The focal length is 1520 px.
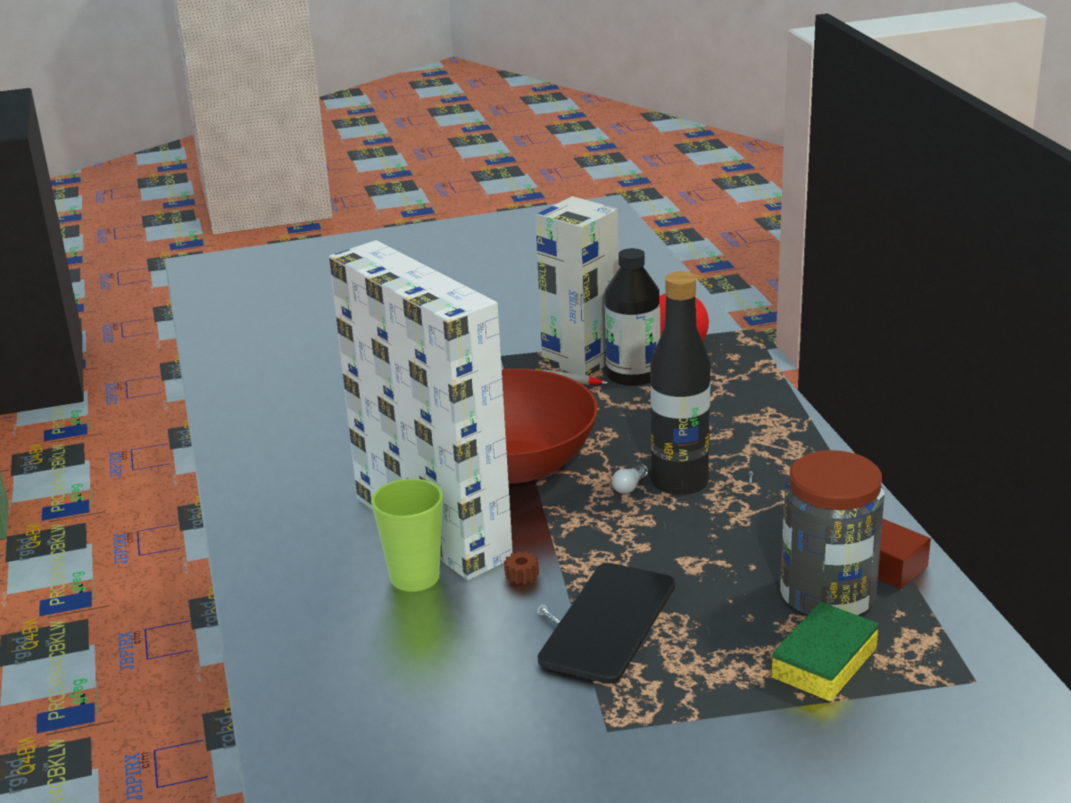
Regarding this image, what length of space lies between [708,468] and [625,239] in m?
0.655

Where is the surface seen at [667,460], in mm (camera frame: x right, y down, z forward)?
(134, 60, 1547)

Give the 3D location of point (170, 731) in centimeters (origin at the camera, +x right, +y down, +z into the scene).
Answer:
(-58.8, 53.2, 245.2)

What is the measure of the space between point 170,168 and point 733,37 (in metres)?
1.809

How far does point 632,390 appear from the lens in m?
1.762

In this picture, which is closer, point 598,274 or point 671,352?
point 671,352

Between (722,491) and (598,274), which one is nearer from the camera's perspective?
(722,491)

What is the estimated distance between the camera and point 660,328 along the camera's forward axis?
1801mm

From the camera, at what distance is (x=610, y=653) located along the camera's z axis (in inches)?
52.28

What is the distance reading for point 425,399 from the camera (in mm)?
1391

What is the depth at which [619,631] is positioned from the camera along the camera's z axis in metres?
1.355

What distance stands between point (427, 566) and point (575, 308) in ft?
1.471

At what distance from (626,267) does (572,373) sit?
6.22 inches

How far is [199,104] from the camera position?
4103 millimetres

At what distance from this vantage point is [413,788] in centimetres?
120.4

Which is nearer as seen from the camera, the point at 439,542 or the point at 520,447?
the point at 439,542

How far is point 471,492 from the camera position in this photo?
140.6cm
